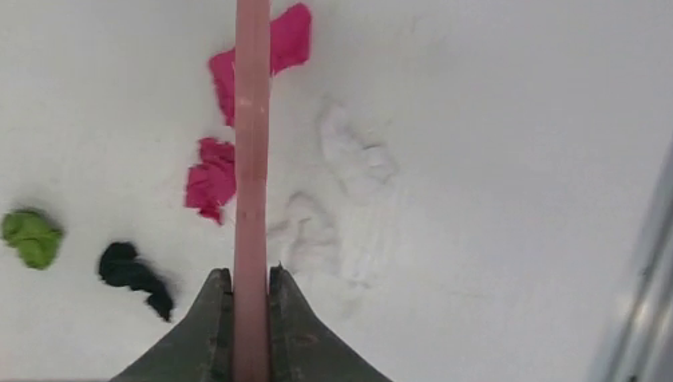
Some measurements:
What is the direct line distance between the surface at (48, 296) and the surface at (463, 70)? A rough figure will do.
roughly 34 cm
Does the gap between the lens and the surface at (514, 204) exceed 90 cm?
no
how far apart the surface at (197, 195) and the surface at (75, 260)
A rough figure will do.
roughly 10 cm
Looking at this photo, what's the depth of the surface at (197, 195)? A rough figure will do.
roughly 40 cm
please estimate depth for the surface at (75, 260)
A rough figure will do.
roughly 40 cm
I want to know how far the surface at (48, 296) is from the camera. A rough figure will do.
roughly 40 cm
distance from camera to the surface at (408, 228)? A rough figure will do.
roughly 42 cm
